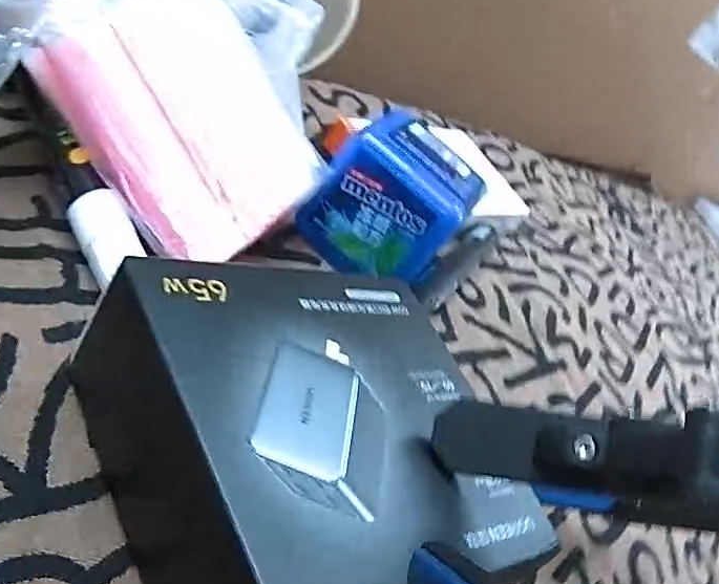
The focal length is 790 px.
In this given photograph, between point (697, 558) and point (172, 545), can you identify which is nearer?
point (172, 545)

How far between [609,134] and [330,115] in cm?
39.8

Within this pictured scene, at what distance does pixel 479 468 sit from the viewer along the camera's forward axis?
7.48 inches

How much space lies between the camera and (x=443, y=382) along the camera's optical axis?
223mm

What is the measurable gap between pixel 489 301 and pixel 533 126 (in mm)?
308

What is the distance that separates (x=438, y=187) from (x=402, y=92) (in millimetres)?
254

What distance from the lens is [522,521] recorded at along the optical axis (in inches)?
7.98

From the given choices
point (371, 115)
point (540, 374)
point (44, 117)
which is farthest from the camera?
point (371, 115)

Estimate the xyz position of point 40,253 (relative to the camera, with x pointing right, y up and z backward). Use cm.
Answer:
(-10.0, 1.4, -23.4)

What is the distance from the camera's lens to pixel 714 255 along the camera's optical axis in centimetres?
80.2

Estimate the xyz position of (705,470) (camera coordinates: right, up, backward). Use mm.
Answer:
(75, -35, -153)

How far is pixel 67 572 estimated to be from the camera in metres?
0.17

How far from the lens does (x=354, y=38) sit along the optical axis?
1.570 ft

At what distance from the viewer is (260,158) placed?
0.28 meters

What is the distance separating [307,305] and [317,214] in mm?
113

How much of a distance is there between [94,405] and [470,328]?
0.654 ft

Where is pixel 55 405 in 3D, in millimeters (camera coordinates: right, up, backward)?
(-81, -30, -197)

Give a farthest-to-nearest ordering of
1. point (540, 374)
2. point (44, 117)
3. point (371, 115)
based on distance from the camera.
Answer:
point (371, 115) > point (540, 374) > point (44, 117)

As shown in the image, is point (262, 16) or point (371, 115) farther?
point (371, 115)

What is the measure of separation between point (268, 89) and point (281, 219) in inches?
2.10

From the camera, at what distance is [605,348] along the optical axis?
43.0 cm

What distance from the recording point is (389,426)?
0.645 feet

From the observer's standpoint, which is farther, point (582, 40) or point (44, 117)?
point (582, 40)
